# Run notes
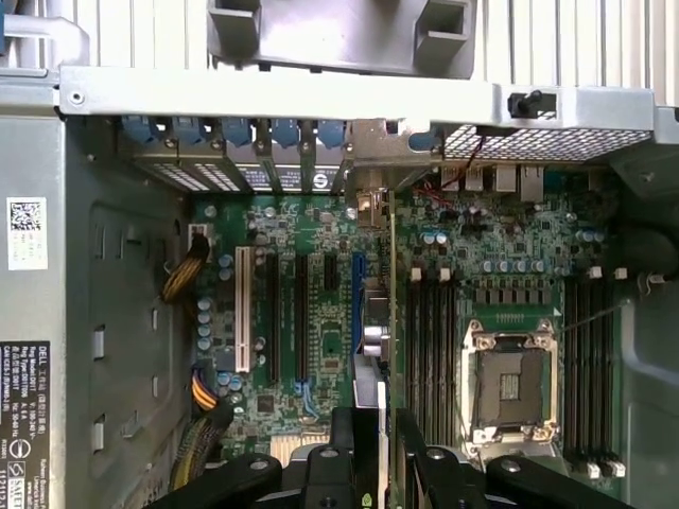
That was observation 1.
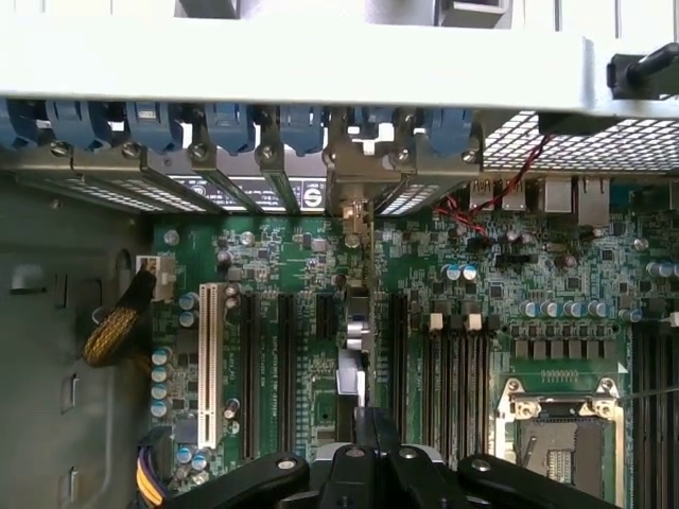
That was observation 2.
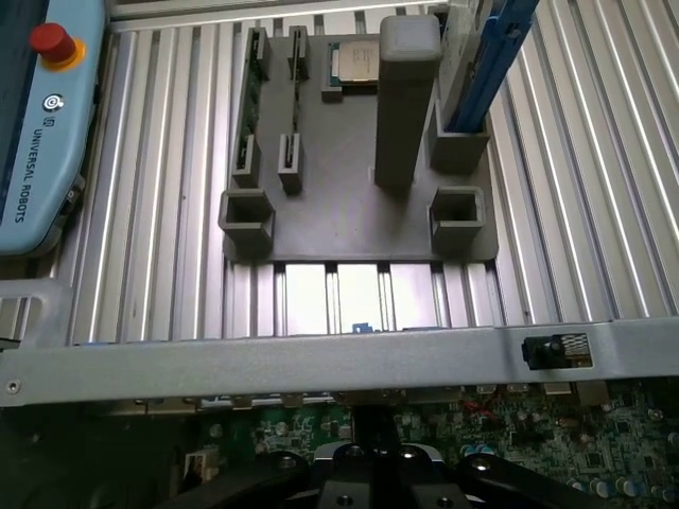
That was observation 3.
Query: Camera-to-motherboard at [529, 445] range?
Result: Approximately 25.0 centimetres.
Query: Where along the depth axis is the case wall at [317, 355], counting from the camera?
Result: Approximately 12.5 centimetres.
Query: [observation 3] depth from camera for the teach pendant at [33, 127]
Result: Approximately 32.9 centimetres.
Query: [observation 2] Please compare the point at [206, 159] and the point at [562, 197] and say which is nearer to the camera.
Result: The point at [206, 159].
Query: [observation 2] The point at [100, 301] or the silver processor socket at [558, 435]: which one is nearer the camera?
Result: The point at [100, 301].
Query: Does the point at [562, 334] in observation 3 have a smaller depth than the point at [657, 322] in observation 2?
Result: Yep.
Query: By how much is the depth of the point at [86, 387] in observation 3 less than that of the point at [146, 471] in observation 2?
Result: 7.1 centimetres.
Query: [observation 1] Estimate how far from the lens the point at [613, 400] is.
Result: Approximately 32.2 centimetres.
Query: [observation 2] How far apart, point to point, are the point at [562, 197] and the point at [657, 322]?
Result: Approximately 9.8 centimetres.
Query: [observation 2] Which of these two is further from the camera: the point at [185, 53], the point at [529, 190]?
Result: The point at [529, 190].
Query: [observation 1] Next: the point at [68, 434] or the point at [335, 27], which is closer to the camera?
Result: The point at [68, 434].
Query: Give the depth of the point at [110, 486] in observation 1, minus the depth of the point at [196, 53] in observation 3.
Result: -21.8 centimetres.
